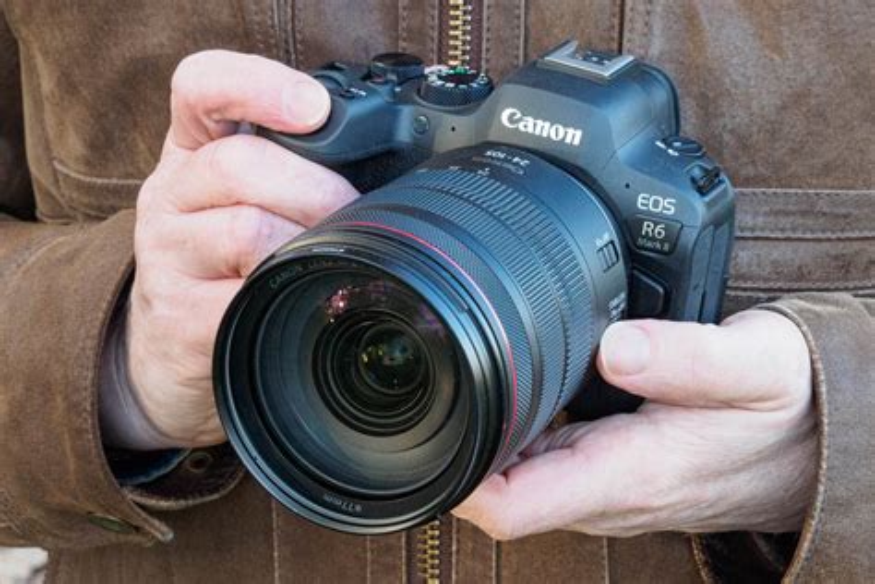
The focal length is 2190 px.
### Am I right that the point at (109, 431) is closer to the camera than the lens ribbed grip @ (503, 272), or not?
no

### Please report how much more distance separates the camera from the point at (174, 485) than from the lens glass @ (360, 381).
about 10.6cm

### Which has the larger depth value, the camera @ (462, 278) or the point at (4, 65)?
the point at (4, 65)

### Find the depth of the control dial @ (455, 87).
about 70.2cm

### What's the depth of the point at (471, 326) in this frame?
about 60.6cm

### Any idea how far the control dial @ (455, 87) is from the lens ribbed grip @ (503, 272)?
about 9.3cm

